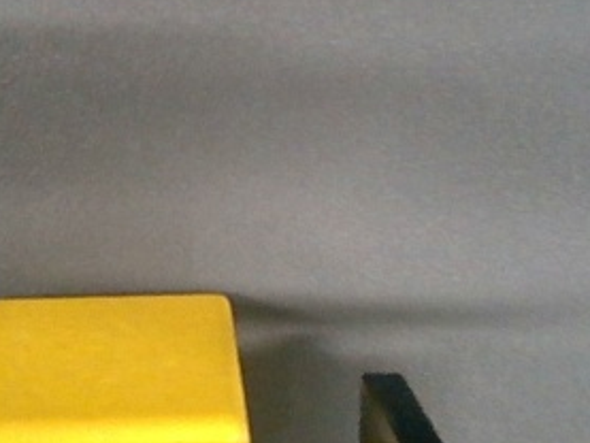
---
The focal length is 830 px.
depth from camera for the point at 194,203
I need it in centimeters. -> approx. 16.1cm
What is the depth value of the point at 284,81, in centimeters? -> approx. 15.7cm
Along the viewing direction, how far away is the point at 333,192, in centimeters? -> approx. 16.5cm
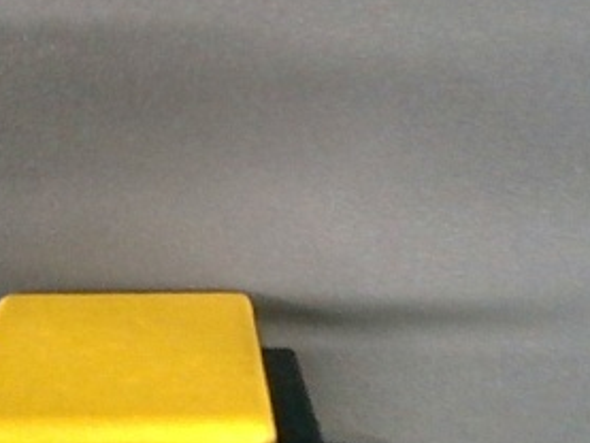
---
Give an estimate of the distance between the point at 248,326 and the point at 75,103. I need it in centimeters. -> approx. 5.1cm
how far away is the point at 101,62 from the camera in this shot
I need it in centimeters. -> approx. 14.8cm
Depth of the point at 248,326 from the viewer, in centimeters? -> approx. 14.8cm
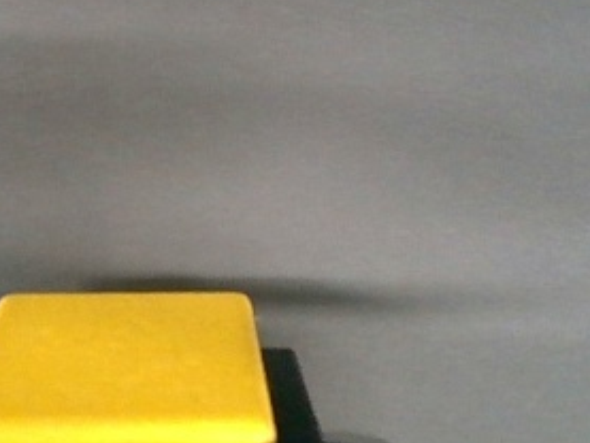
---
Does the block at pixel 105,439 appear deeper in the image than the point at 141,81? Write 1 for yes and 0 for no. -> 0
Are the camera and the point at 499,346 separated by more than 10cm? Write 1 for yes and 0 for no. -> 1
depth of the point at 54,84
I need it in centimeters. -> approx. 16.9cm
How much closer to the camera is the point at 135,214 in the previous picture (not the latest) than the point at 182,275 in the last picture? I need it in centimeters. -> 2.8cm
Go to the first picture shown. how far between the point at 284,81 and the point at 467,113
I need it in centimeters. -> approx. 3.6cm
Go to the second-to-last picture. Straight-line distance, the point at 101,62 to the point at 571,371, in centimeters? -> approx. 11.3cm
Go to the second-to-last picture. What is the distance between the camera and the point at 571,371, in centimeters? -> approx. 18.2cm
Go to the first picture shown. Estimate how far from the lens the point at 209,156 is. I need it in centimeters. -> approx. 15.8cm
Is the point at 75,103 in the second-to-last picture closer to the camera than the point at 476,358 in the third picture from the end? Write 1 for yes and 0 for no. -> 1
